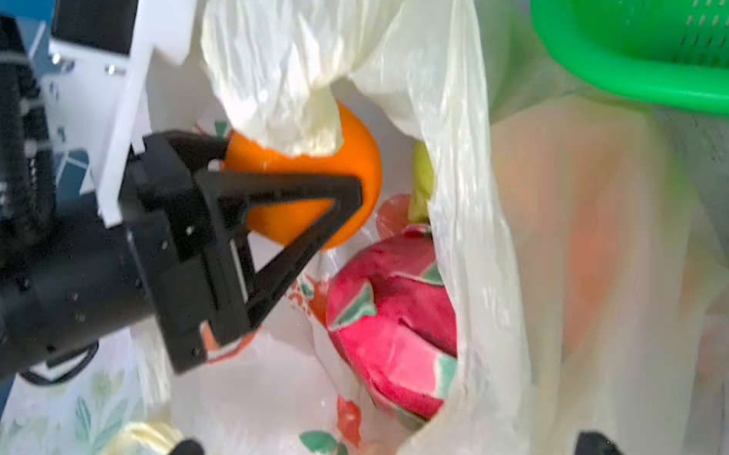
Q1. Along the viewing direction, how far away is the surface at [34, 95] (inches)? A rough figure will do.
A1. About 7 inches

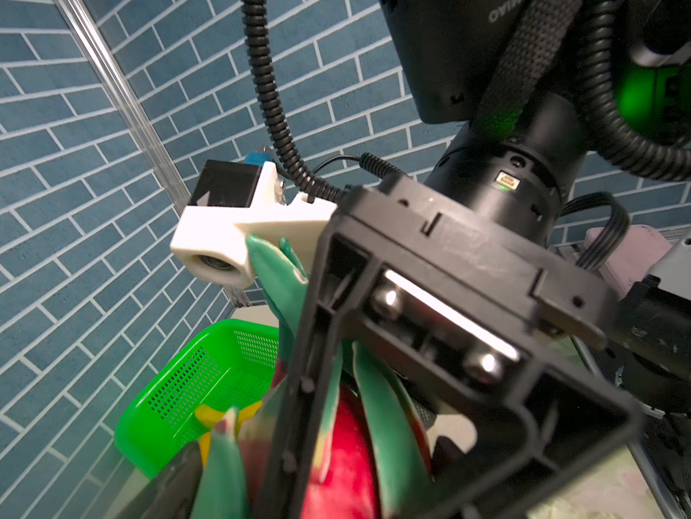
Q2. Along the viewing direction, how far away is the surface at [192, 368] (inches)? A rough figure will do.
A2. About 21 inches

